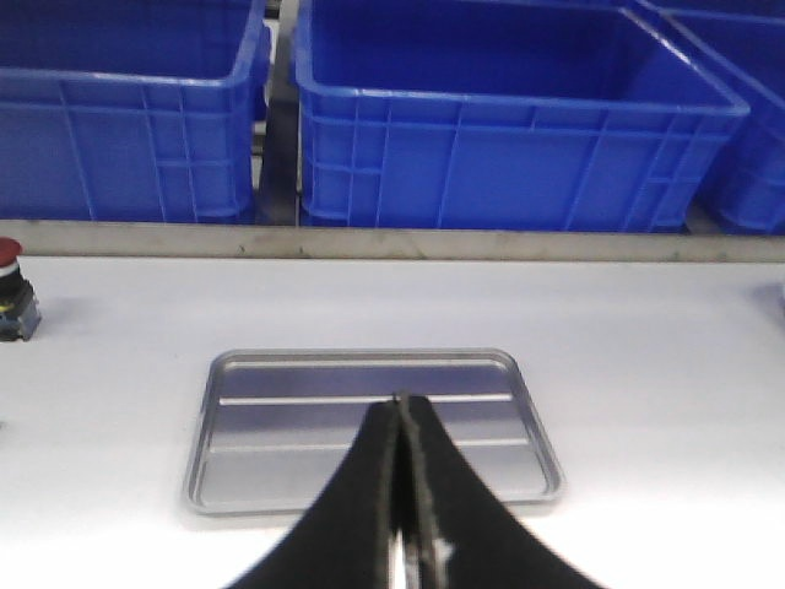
The fingertips would draw even with the grey metal tray at pixel (282,411) after a forward move of 27.2 centimetres.
To center on the grey metal tray at pixel (282,411), the arm must translate left.
